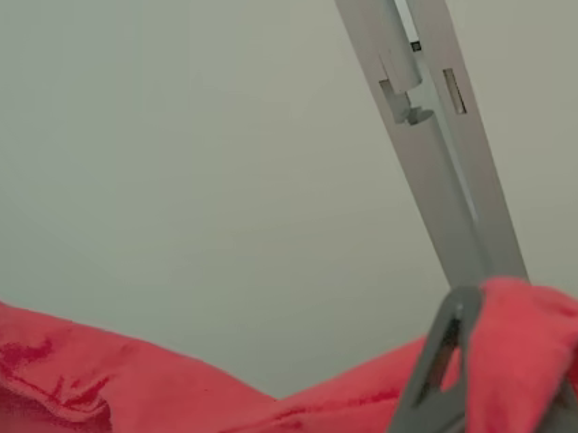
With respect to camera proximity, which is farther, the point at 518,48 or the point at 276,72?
the point at 276,72

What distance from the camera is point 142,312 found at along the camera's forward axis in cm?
77.9

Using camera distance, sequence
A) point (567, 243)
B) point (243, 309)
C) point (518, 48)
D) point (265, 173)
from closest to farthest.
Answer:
point (518, 48) < point (567, 243) < point (265, 173) < point (243, 309)

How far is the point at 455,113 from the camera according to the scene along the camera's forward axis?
0.48 meters

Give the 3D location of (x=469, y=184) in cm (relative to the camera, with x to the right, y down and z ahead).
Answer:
(13.6, -2.5, 50.1)

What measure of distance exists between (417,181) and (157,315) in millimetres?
365

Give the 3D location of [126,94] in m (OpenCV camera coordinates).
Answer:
(-0.133, -0.102, 0.628)

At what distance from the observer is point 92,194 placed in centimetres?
71.6

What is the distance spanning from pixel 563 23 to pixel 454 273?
0.23 m

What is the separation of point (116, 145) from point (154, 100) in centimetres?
7.3

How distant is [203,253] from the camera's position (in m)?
0.68

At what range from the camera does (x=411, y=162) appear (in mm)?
518

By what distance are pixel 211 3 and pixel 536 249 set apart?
0.31m

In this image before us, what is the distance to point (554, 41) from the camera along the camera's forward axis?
41.7 cm

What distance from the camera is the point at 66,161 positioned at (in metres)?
0.71

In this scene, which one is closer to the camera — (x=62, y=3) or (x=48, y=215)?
(x=62, y=3)

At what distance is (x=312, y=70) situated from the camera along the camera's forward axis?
1.718ft
